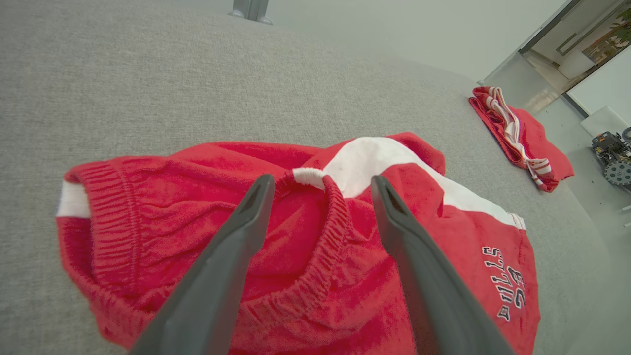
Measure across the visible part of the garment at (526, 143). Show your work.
Real span ≈ 19.4 cm
Endpoints: (482, 86), (557, 184)
Apparent span = √((557 − 482)² + (184 − 86)²) = 123 px
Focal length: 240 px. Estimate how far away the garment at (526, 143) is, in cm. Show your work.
Distance = focal length × real span ÷ apparent span = 240 × 19.4 ÷ 123 = 37.9 cm
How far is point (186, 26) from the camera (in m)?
0.240
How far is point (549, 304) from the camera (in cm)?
24.5
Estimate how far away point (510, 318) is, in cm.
17.8
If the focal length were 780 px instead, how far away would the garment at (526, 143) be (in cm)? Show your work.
Distance = focal length × real span ÷ apparent span = 780 × 19.4 ÷ 123 = 123.0 cm
